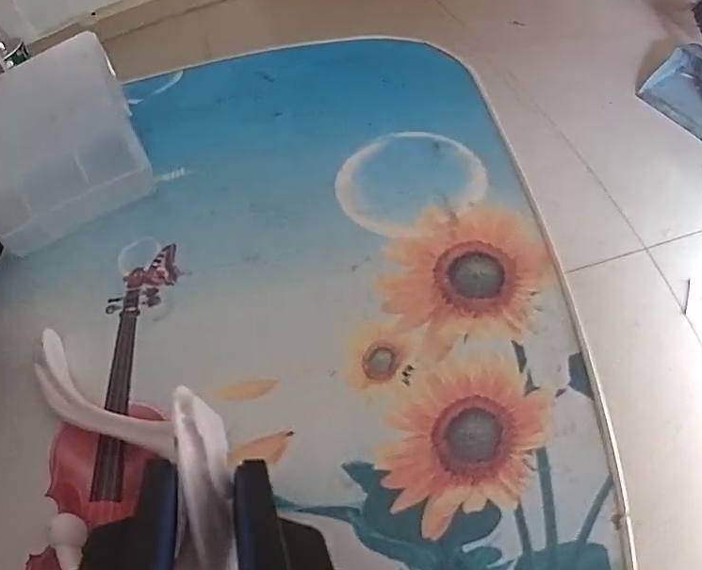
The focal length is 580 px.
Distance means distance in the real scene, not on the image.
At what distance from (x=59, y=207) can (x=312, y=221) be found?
0.278 ft

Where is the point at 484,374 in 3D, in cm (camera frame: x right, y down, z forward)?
(3.3, 2.1, 13.9)

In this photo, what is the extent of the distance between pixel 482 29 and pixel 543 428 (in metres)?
1.284

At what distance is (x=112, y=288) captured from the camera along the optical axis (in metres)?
0.168

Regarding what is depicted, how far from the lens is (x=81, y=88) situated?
0.195 m

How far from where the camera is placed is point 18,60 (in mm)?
1279

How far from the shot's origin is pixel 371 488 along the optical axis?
124mm

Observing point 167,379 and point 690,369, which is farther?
point 690,369

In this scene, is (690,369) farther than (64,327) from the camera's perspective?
Yes

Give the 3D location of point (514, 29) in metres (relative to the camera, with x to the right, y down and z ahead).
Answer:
(0.406, -0.580, 1.215)

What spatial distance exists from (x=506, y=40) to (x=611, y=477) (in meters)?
1.254

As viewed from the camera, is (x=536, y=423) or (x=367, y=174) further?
(x=367, y=174)

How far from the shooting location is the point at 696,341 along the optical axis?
2.407ft

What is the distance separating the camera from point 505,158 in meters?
0.186

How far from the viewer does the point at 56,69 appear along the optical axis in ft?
0.692

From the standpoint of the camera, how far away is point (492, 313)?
0.491 ft

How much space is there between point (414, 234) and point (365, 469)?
72mm
